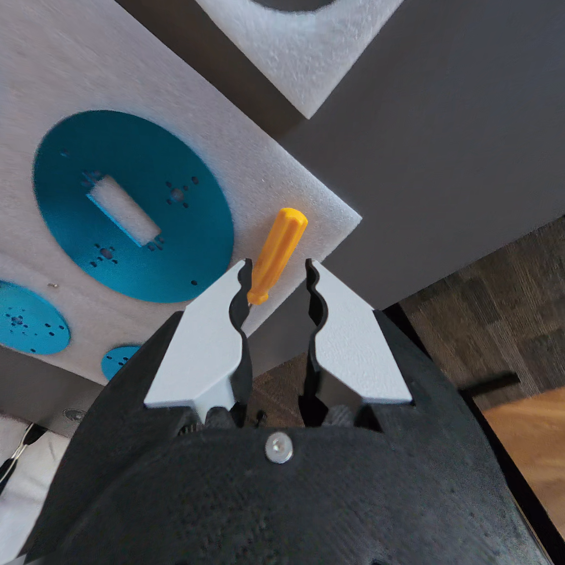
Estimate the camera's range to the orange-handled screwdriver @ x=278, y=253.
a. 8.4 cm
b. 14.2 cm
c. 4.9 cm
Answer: b
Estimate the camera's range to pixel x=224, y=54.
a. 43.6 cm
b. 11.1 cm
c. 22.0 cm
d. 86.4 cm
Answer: b
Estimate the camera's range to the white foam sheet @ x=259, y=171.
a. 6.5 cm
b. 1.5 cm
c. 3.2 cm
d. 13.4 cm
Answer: d
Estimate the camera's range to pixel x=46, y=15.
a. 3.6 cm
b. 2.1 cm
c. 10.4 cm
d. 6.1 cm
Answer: c
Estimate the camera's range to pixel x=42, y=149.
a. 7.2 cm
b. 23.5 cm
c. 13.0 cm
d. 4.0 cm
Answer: c
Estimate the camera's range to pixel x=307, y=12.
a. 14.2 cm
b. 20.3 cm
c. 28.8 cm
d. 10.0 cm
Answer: d
